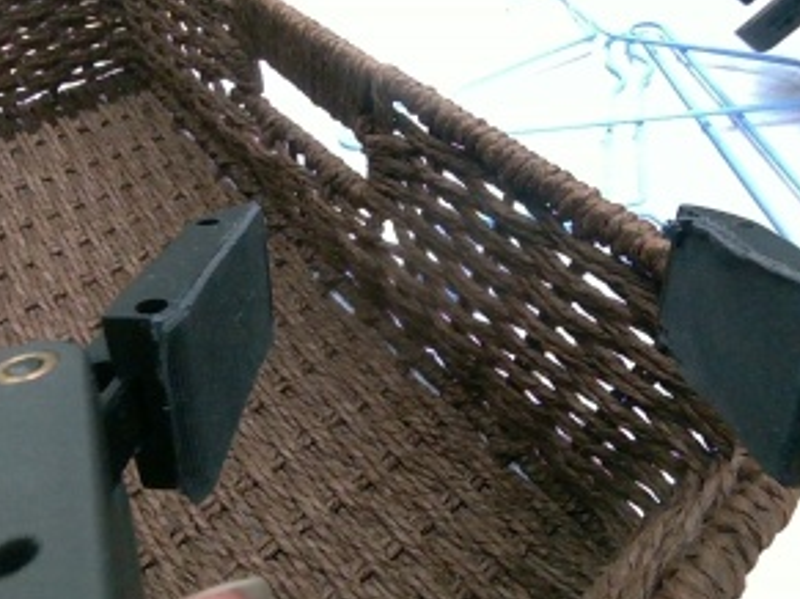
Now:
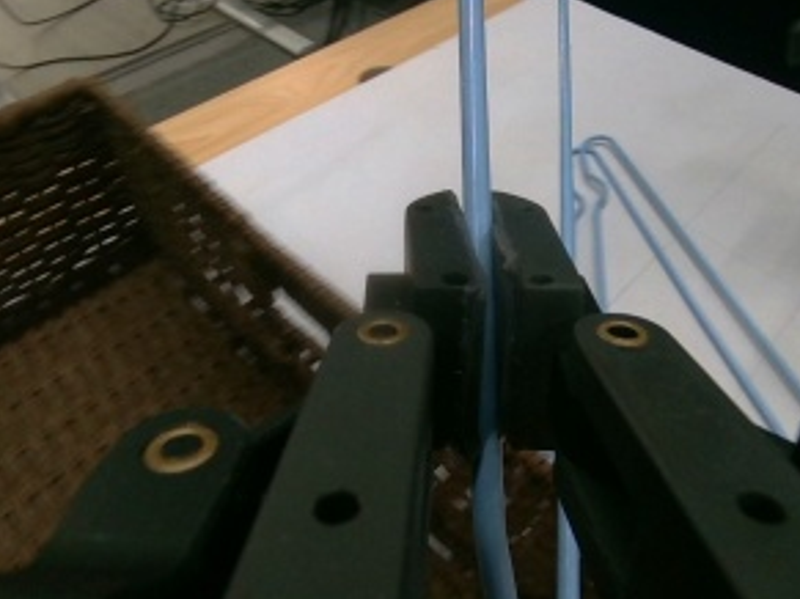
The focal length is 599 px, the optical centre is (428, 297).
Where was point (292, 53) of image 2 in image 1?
hidden
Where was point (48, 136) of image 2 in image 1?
out of view
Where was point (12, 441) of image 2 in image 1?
out of view
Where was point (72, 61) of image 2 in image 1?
hidden
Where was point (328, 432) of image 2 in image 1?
on the gripper
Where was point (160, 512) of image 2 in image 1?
on the gripper
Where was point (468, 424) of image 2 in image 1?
on the gripper
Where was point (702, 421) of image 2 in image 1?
on the gripper
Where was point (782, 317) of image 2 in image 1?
out of view
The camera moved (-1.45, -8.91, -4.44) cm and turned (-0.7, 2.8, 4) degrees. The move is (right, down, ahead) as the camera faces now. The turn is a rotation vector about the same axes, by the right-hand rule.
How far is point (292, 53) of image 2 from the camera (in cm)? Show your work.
Match in image 1: hidden, so can't triangulate
Depth ~ 176.3 cm
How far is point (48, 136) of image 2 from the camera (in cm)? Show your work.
Match in image 1: out of view, so can't triangulate
Depth ~ 31.2 cm
